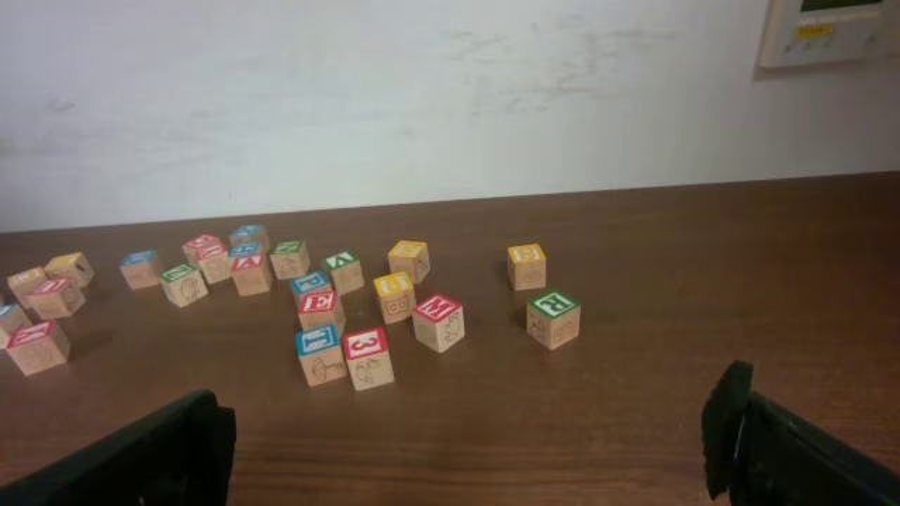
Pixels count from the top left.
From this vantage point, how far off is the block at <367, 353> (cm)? The camera is 32.8 cm from the block at <367, 353>.
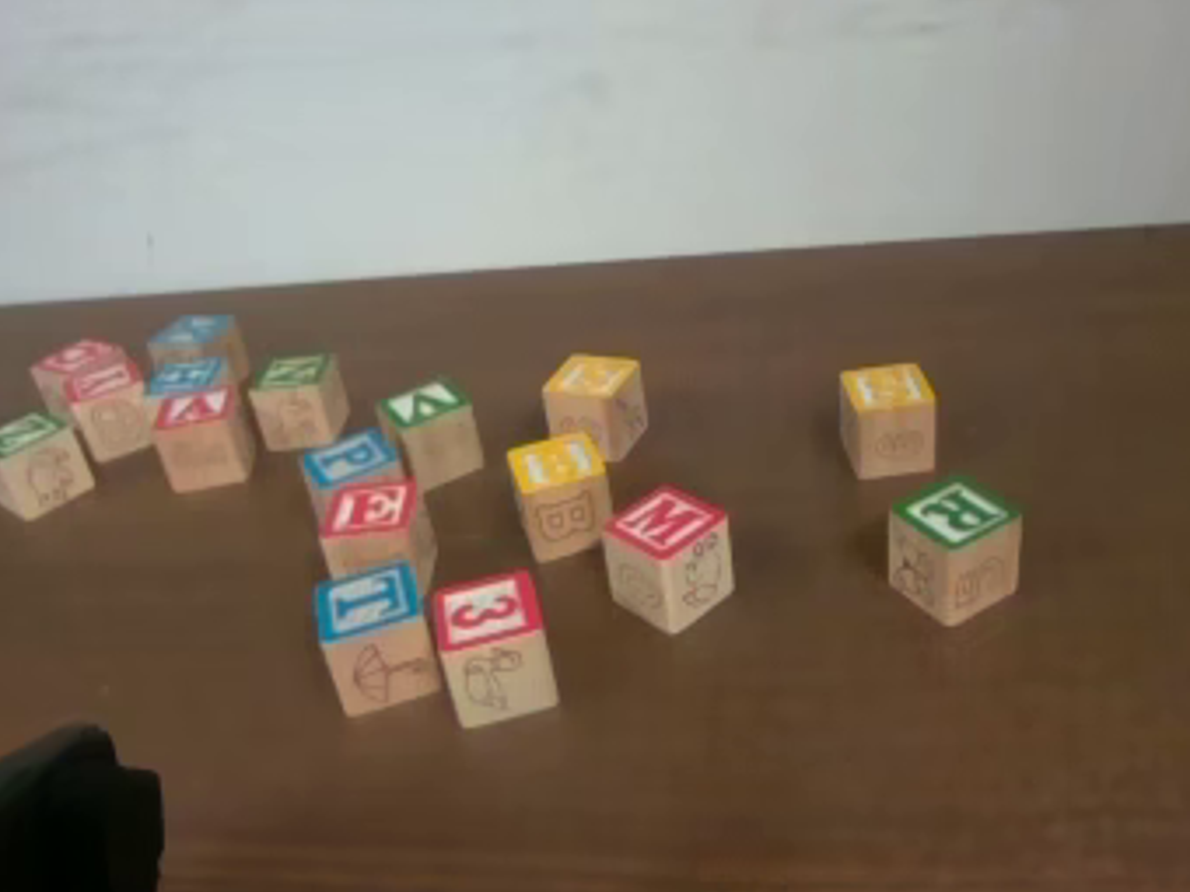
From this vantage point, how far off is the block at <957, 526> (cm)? The camera is 34.7 cm from the block at <957, 526>.
